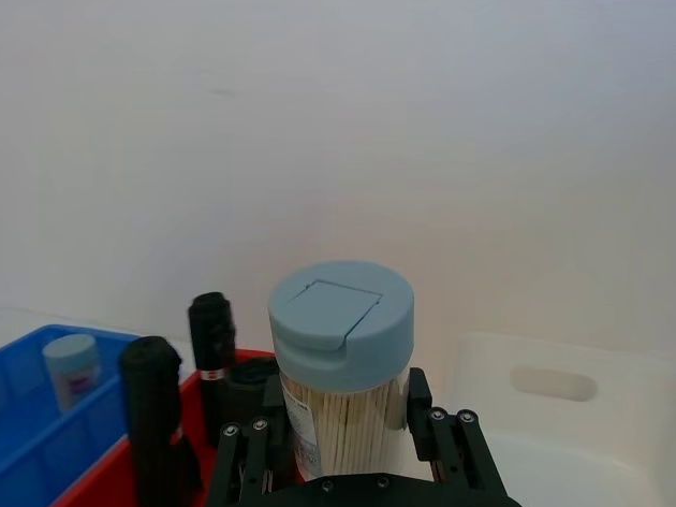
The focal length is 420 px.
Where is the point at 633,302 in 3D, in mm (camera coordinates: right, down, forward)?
(301, 50, 427)

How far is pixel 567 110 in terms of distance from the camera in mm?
390

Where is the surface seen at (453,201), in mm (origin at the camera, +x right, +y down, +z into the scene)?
(123, -55, 450)

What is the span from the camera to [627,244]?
1.345 feet

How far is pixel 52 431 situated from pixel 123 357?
13.6 centimetres

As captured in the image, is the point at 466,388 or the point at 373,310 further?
the point at 466,388

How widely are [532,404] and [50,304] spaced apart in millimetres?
747

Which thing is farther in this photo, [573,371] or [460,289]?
[460,289]

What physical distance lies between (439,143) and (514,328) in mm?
224

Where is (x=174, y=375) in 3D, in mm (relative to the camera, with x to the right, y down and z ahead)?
(-120, 89, 307)

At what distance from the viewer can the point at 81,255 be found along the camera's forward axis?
0.647 metres

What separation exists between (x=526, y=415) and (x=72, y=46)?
2.253ft

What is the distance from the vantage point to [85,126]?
0.562m

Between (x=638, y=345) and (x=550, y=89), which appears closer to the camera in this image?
(x=550, y=89)

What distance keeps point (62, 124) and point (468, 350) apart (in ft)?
1.951

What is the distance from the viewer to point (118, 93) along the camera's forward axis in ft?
1.743

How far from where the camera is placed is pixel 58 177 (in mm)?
607

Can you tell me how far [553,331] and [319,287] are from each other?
41.4cm

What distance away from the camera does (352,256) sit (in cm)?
51.1

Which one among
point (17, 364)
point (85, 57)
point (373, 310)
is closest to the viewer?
point (373, 310)

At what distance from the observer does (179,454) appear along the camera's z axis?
32.8cm

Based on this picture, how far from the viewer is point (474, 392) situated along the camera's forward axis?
17.21 inches

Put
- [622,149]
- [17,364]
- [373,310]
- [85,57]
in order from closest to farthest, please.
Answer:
[373,310]
[622,149]
[17,364]
[85,57]
